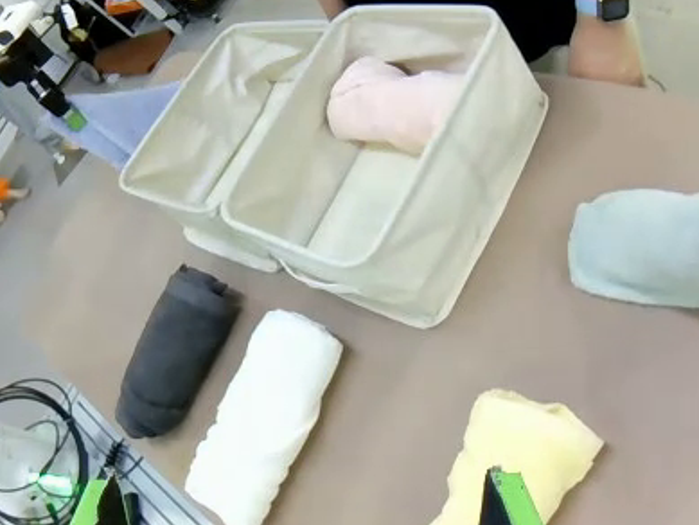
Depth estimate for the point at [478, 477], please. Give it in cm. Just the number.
46.2
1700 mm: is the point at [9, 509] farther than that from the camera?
no
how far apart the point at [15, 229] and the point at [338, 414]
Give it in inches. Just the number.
131.3
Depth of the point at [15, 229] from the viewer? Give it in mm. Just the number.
3366
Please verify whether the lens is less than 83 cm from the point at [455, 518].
yes
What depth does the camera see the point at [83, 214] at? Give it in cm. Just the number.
109.7
